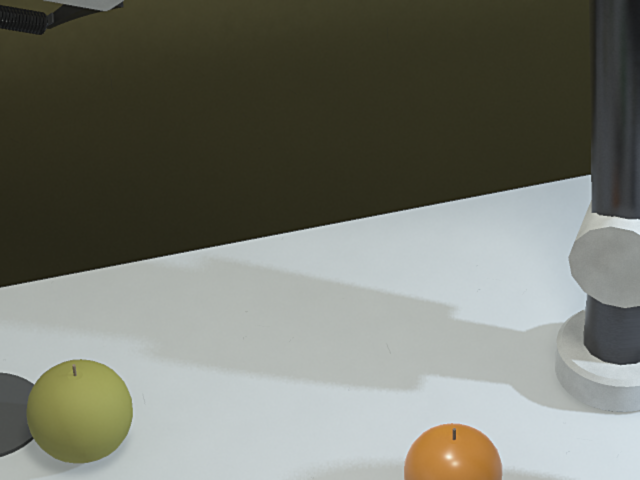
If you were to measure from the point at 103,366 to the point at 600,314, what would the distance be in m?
0.392

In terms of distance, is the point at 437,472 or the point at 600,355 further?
the point at 600,355

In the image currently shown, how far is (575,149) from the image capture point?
211.9cm

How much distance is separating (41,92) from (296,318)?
1.235 ft

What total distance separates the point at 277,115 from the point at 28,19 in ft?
1.335

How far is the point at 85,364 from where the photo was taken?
1.541 m

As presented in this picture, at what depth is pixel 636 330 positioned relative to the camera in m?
1.565

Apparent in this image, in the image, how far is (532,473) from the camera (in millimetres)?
1542

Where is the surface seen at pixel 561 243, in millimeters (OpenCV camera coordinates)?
(215, 3, 1766)

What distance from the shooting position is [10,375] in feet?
5.372

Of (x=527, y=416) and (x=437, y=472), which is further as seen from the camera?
(x=527, y=416)

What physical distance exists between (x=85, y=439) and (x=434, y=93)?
2.160 ft

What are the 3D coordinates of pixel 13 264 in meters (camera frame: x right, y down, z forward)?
(-0.309, 0.025, 2.003)

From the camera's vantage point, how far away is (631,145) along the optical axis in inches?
57.31

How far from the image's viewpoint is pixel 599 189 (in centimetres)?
149.6

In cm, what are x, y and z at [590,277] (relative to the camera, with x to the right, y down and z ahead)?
(20.8, 2.9, 152.6)

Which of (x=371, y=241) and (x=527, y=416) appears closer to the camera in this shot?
(x=527, y=416)

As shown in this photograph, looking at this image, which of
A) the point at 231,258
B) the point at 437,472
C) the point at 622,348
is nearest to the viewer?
the point at 437,472

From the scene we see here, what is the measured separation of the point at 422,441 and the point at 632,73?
313 millimetres

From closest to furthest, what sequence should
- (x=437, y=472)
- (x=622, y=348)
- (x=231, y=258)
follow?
(x=437, y=472)
(x=622, y=348)
(x=231, y=258)

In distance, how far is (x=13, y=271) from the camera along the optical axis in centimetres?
200.8

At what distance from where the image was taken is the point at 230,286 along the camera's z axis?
172.8cm

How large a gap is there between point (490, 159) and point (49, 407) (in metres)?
0.727
